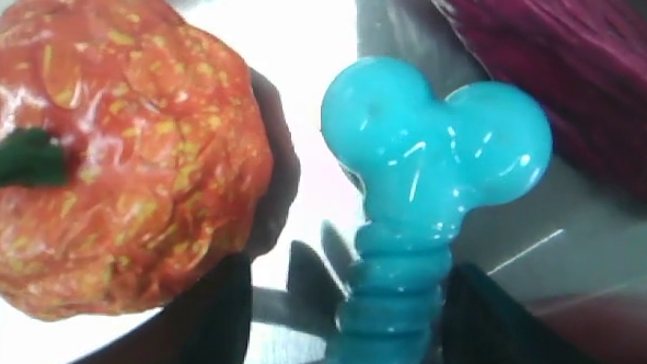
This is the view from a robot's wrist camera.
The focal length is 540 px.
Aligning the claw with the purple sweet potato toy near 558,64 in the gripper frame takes 0.051 m right and 0.051 m up.
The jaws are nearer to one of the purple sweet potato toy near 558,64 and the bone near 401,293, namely the bone.
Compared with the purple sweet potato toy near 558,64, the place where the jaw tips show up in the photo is lower.
